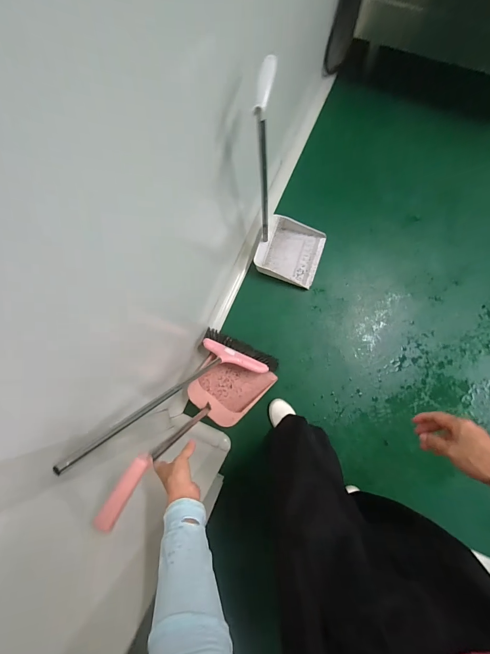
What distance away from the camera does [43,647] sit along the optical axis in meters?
0.276

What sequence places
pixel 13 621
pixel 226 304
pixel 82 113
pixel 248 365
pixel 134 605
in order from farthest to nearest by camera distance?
pixel 226 304
pixel 248 365
pixel 82 113
pixel 134 605
pixel 13 621

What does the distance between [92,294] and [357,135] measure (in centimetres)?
115.1

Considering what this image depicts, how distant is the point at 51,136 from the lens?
490 mm

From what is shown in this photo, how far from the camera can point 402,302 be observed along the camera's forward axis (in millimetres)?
1150

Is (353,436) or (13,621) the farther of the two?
(353,436)

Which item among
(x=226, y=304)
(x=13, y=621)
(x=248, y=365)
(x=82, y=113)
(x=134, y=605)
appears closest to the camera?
(x=13, y=621)

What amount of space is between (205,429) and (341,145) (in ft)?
3.917

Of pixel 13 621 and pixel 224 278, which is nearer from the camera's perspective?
pixel 13 621

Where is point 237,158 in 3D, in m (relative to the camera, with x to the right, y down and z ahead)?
(-0.023, -0.522, 0.967)

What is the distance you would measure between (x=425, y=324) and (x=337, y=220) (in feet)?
1.642

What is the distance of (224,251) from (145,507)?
794 mm

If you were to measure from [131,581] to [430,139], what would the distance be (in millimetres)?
1521

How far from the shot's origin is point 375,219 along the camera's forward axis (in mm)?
1164

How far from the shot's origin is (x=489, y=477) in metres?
0.353

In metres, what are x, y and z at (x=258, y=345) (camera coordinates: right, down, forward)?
(0.051, 0.071, 1.169)

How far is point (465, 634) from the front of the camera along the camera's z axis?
0.377 m

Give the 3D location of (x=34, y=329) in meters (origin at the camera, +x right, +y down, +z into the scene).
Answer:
(-0.397, 0.004, 0.588)

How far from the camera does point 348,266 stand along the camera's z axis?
118.1 cm

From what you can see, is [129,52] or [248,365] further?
[248,365]

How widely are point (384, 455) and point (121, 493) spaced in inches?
36.50

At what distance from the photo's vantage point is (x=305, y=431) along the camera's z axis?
0.955m

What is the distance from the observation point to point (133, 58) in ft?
1.719
